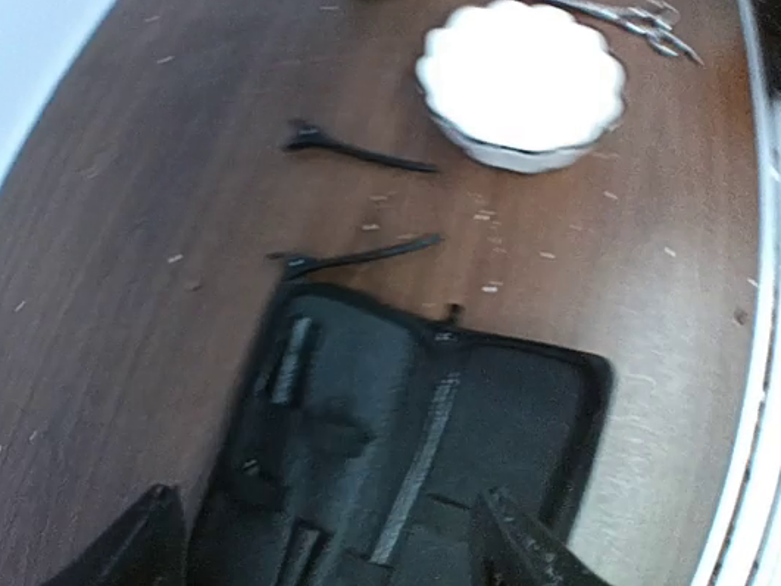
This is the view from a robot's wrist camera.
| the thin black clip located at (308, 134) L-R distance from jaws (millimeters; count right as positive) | -16 |
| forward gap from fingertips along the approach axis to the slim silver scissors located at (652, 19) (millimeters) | 322 |
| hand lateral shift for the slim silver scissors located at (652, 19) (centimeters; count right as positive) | 28 |
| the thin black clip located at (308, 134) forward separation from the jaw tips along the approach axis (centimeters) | 31 |
